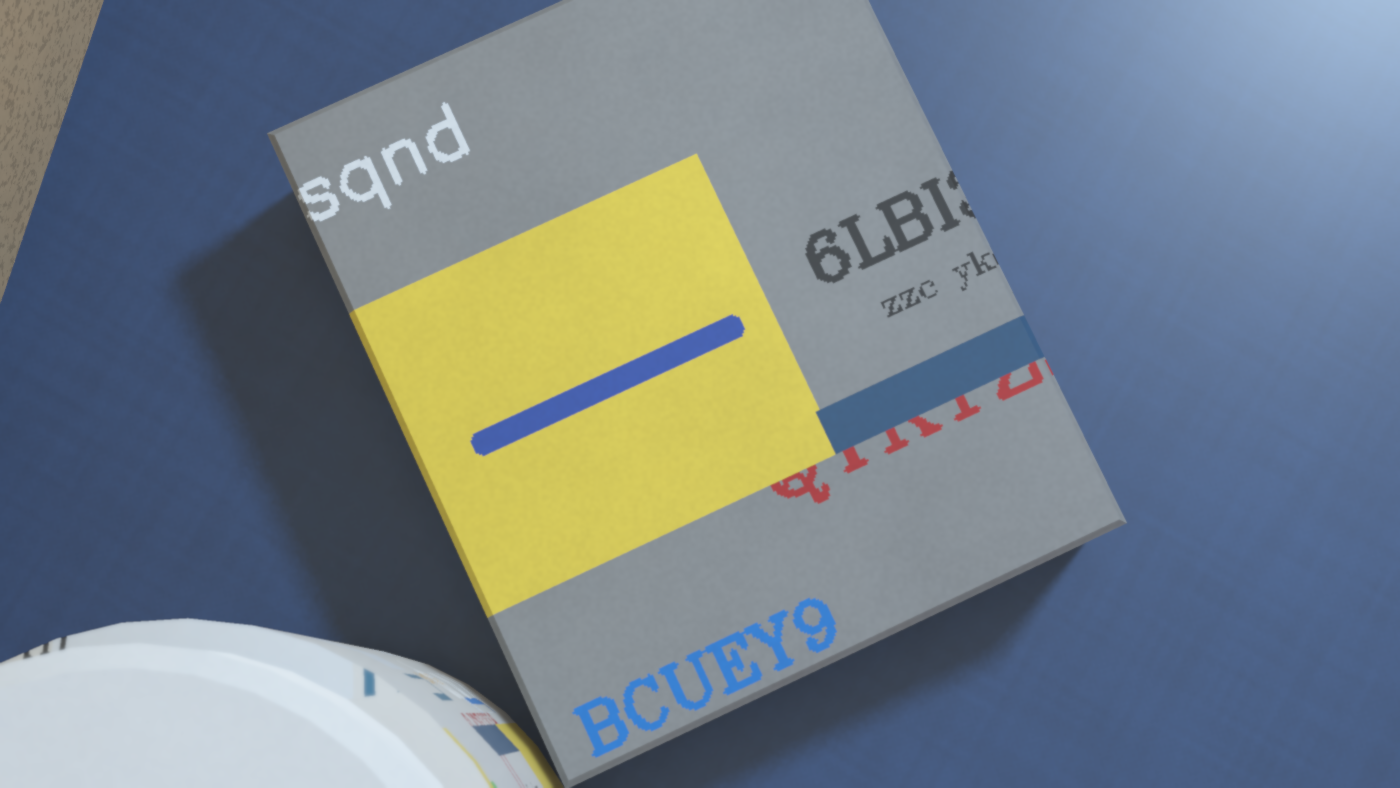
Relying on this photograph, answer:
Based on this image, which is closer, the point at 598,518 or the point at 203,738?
the point at 203,738

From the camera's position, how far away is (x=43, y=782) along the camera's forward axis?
183 mm

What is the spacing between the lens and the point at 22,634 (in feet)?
0.983

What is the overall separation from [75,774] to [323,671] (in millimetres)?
26

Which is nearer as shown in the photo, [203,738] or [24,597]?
[203,738]

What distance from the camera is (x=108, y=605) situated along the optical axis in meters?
0.300

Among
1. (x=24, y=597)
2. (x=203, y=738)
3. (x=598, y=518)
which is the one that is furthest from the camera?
(x=24, y=597)

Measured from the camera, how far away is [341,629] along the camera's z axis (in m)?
0.300

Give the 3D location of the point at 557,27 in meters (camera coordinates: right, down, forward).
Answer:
(-0.017, -0.045, 0.283)

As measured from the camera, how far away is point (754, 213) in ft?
0.918

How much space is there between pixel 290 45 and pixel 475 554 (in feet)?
0.265

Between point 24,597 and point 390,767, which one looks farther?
point 24,597

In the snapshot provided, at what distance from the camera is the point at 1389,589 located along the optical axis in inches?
11.88

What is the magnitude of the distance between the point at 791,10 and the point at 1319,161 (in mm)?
78

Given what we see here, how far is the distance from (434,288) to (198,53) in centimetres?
5.8

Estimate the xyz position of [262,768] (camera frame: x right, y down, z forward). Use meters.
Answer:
(-0.035, 0.030, 0.183)

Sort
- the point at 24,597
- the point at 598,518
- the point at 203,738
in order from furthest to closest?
1. the point at 24,597
2. the point at 598,518
3. the point at 203,738

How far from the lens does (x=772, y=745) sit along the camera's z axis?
11.75 inches

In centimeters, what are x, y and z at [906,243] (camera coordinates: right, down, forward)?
(2.5, -1.8, 27.9)

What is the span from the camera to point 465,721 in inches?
9.05

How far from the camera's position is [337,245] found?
27.9 cm

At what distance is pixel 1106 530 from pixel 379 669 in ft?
0.325

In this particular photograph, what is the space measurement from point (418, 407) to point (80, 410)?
5.5 centimetres
